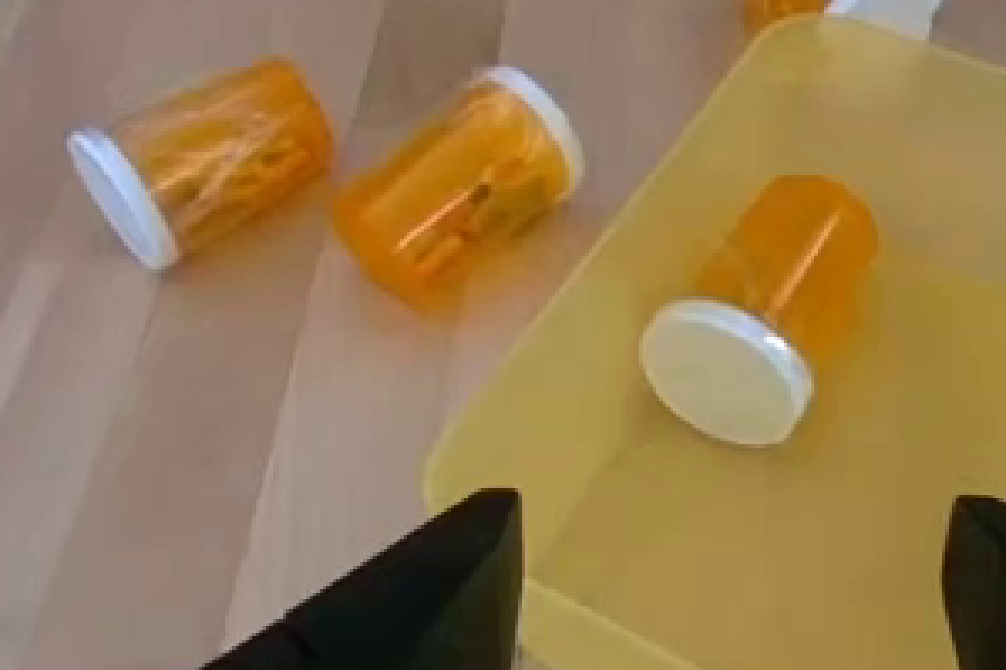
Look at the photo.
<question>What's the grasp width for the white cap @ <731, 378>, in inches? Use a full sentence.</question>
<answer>The breadth of the white cap @ <731, 378> is about 1.7 in.</answer>
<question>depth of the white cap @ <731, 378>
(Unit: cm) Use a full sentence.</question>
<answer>The depth of the white cap @ <731, 378> is 27.9 cm.</answer>
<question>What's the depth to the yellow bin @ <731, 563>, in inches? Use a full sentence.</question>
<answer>The camera sees the yellow bin @ <731, 563> at a depth of 10.9 in.</answer>
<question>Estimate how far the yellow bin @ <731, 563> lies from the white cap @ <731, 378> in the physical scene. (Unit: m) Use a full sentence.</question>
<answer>Measured in 3D, the distance from the white cap @ <731, 378> to the yellow bin @ <731, 563> is 0.047 m.</answer>
